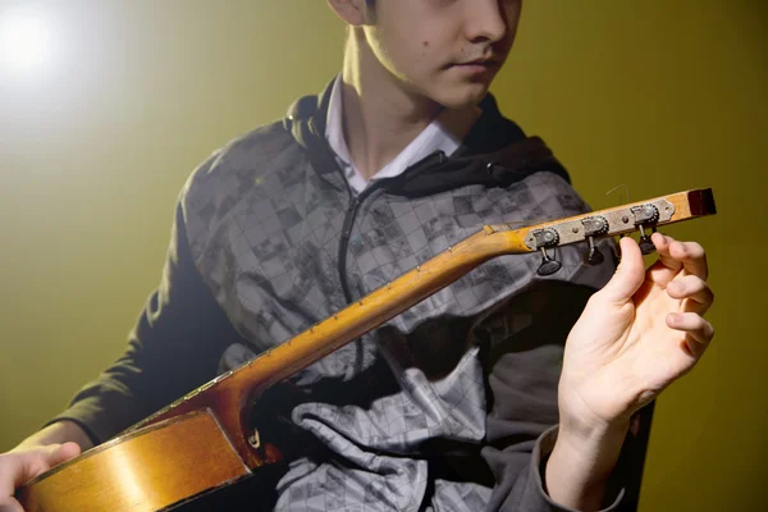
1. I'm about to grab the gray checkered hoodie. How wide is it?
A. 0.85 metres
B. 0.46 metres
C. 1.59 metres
B
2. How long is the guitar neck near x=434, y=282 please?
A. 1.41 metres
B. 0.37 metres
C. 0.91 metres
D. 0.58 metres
D
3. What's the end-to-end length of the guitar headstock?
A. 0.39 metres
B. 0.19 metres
B
